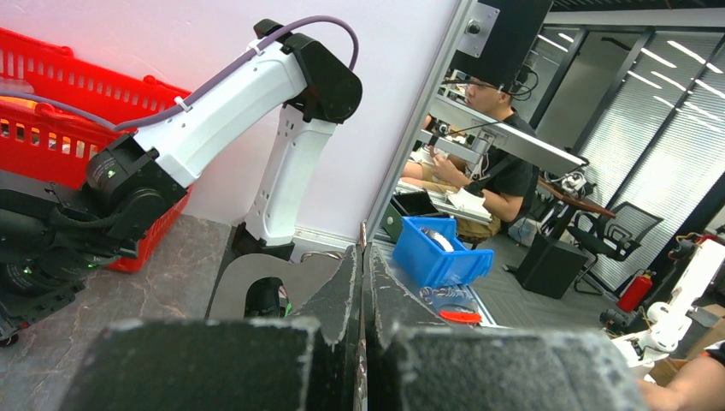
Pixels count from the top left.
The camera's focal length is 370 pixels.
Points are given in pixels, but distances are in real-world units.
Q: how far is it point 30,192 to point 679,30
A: 545.2 cm
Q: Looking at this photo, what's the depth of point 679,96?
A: 385.7 cm
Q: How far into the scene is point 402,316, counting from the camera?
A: 7.9 cm
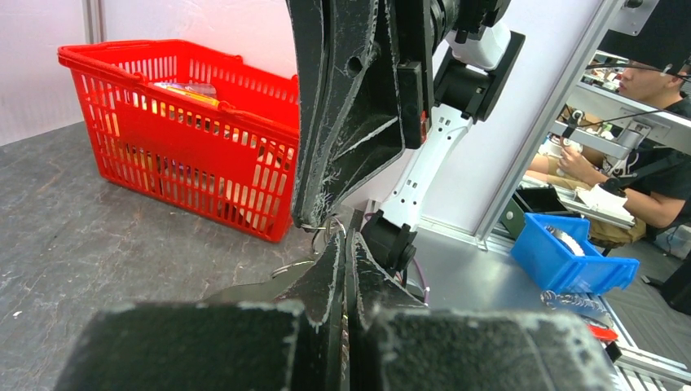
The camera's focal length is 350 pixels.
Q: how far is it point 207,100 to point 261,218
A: 22.9 cm
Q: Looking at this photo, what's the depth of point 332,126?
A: 16.8 cm
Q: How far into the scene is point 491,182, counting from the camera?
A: 83.2 cm
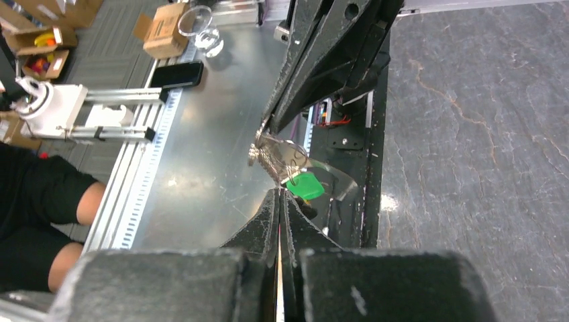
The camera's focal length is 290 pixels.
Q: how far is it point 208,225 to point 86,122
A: 49.2 cm
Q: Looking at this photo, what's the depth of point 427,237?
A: 47.5 cm
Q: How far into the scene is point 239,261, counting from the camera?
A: 3.9 cm
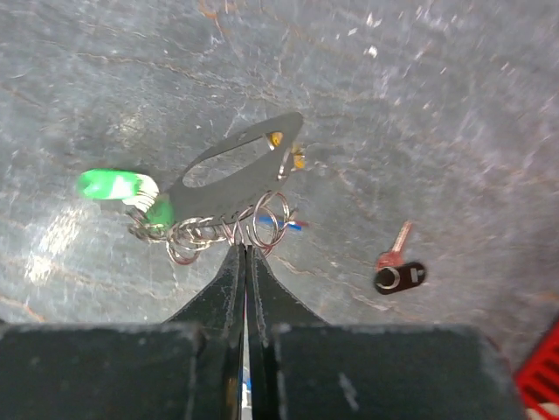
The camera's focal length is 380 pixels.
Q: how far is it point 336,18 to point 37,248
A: 30.3 cm
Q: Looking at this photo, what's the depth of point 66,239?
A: 28.9 cm
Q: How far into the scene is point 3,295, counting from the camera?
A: 28.5 cm
